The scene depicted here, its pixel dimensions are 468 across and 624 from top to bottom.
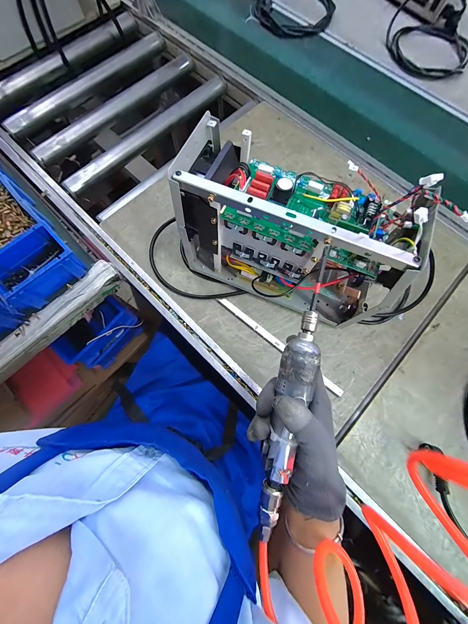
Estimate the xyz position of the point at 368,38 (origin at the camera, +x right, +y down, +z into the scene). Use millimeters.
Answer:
(430, -873, 720)

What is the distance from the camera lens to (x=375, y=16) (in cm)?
72.6

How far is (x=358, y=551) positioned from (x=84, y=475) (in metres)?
0.758

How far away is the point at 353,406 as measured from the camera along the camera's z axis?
0.441m

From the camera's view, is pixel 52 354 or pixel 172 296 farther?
pixel 52 354

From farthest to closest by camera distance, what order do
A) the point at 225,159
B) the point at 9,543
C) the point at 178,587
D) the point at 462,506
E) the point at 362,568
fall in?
the point at 362,568 > the point at 462,506 > the point at 225,159 > the point at 178,587 > the point at 9,543

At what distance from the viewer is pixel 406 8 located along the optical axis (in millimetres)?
737

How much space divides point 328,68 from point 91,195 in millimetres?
940

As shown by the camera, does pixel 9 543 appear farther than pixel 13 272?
No

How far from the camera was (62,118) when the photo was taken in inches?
28.71

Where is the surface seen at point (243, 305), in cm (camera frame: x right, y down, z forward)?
(2.2, -1.4, 49.7)

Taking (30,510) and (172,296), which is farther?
(172,296)

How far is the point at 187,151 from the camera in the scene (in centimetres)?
30.8

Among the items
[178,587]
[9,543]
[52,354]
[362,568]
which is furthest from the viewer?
[52,354]

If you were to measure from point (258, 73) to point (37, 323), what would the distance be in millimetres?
948

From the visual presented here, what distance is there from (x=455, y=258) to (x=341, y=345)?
1.189ft

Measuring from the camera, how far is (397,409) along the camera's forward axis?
1.439ft

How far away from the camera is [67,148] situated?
66.6 cm

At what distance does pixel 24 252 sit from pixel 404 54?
3.988 ft

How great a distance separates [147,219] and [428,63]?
39.25 inches

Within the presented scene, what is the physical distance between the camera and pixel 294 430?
0.650 ft

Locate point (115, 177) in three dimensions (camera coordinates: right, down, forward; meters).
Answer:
(-0.482, -0.547, 0.920)

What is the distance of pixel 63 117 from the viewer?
729 mm
